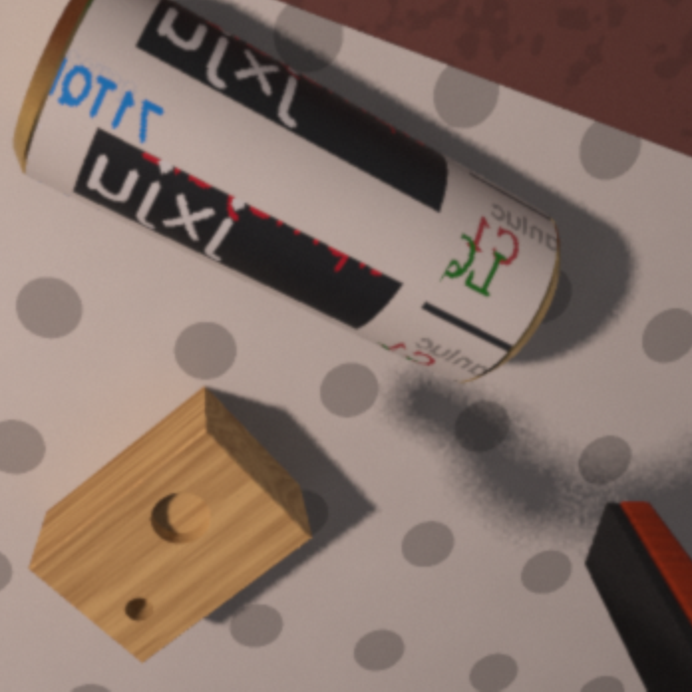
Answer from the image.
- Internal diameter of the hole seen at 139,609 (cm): 0.9
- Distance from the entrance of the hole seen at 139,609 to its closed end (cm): 0.7
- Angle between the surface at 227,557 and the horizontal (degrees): 0
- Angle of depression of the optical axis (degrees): 66
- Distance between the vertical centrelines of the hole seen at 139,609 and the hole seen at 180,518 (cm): 3.5
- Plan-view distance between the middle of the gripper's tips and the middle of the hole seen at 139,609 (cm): 9.5
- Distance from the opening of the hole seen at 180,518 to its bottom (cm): 0.6
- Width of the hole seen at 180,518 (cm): 1.8
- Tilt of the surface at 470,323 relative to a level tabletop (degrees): 13
